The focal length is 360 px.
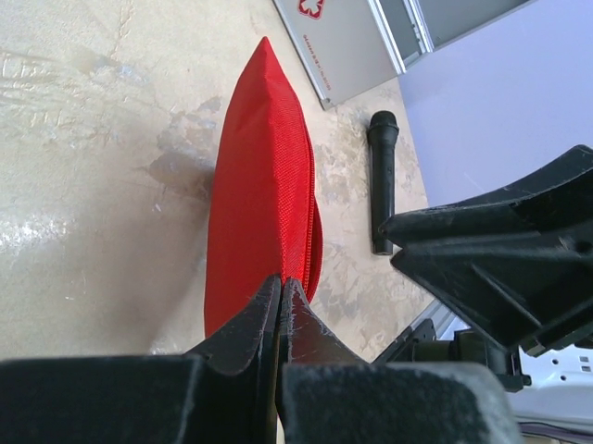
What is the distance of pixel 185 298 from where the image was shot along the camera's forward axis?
11.04 inches

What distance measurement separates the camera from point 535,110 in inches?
25.77

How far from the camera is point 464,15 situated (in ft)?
1.702

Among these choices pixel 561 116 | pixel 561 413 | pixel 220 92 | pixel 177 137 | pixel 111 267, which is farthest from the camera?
pixel 561 413

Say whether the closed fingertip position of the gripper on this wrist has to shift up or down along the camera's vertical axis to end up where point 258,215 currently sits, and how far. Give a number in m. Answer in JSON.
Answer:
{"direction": "up", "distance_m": 0.029}

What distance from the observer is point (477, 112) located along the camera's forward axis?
710mm

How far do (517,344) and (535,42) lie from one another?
26.57 inches

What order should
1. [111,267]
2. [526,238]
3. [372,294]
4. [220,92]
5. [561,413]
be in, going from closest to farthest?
[526,238] < [111,267] < [220,92] < [372,294] < [561,413]

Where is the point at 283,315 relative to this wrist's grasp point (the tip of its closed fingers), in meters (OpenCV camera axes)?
(0.003, 0.001, -0.047)

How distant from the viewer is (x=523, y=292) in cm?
18.3

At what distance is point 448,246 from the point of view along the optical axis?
173 millimetres

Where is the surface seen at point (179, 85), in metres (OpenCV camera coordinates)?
(-0.108, -0.122, 0.314)

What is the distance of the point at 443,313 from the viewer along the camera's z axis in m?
0.700

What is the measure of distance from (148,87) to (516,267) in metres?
0.288

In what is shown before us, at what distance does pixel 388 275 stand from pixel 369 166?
174mm

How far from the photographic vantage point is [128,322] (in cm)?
24.4

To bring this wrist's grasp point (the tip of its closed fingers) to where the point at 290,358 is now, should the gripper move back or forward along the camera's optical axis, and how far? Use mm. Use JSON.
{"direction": "back", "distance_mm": 76}

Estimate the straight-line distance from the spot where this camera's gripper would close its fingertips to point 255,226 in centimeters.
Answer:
2.8

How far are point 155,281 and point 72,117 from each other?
0.410 ft

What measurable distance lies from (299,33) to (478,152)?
0.453 metres

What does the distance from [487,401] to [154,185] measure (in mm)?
282

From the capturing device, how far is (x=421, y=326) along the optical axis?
598 mm

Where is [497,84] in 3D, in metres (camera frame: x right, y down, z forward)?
(0.372, -0.269, 0.683)

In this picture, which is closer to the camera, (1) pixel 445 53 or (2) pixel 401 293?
(2) pixel 401 293

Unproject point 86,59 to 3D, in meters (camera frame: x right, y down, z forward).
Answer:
(-0.154, -0.118, 0.255)

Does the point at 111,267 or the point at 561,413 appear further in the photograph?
the point at 561,413

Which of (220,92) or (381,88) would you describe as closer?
(220,92)
